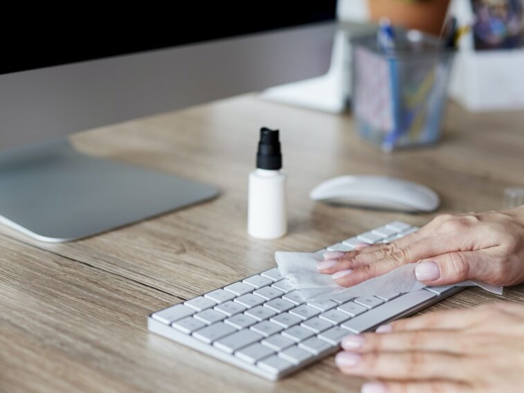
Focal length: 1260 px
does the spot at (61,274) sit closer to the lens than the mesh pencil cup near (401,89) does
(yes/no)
Yes
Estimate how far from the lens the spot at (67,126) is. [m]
Approximately 0.924 meters
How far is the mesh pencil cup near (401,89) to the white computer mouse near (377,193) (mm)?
Approximately 212 millimeters
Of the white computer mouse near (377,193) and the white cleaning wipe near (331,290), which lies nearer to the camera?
The white cleaning wipe
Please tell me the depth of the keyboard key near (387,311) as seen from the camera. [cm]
Approximately 82.2 centimeters
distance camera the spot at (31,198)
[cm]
Approximately 96.9 centimeters
